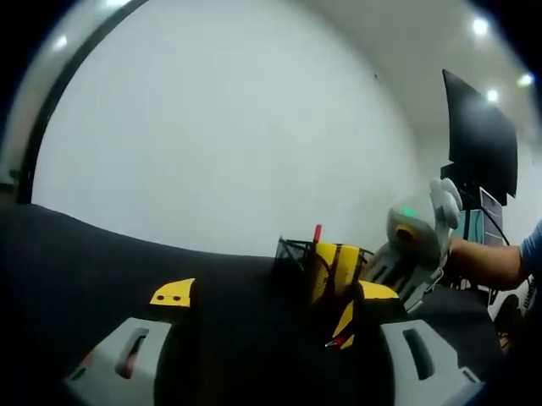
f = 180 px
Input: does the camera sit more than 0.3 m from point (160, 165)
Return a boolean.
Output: true
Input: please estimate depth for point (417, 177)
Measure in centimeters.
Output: 172.5 cm
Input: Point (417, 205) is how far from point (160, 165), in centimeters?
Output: 51.1 cm
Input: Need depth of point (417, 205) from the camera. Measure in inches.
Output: 5.0 in
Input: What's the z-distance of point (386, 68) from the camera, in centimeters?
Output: 110.0 cm
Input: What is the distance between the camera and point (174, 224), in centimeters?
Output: 41.9 cm
